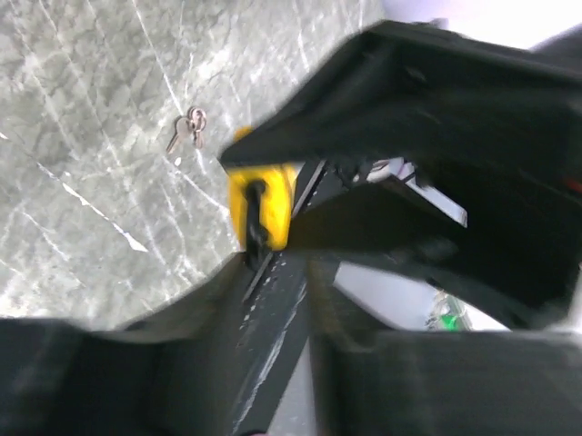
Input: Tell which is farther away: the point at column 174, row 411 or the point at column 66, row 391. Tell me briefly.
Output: The point at column 174, row 411 is further away.
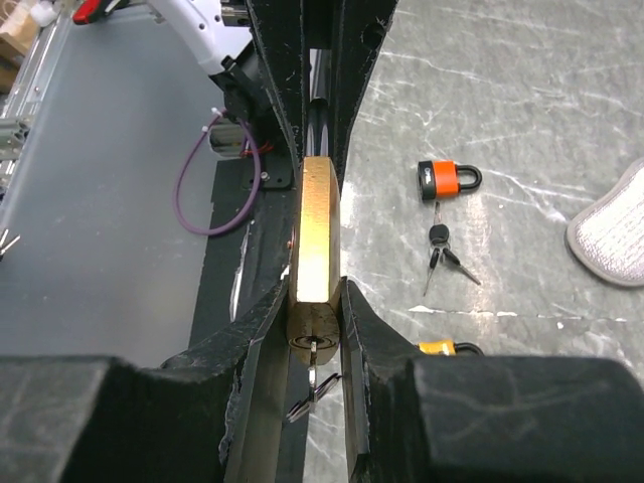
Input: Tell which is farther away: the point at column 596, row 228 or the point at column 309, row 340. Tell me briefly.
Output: The point at column 596, row 228 is further away.
